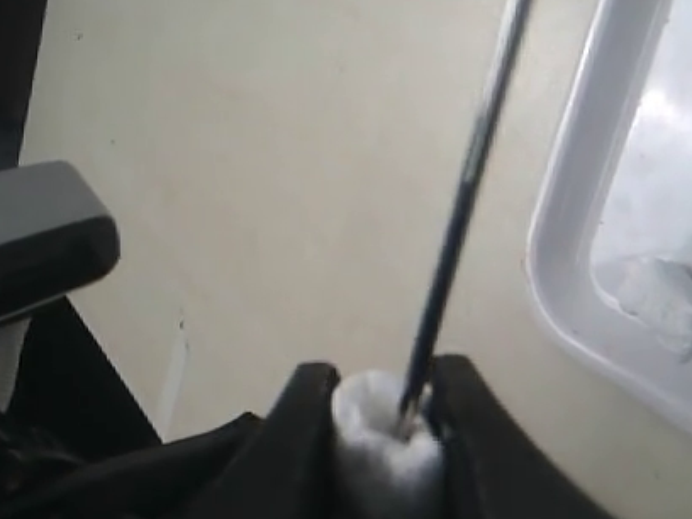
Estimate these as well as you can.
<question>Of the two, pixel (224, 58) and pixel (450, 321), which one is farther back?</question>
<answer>pixel (224, 58)</answer>
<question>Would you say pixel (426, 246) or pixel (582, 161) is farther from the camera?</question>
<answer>pixel (426, 246)</answer>
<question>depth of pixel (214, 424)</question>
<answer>446 millimeters</answer>
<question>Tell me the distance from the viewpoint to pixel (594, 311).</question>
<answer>247 millimeters</answer>
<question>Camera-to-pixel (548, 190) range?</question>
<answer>256 millimeters</answer>
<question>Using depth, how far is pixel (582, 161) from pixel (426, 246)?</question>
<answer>81 millimeters</answer>
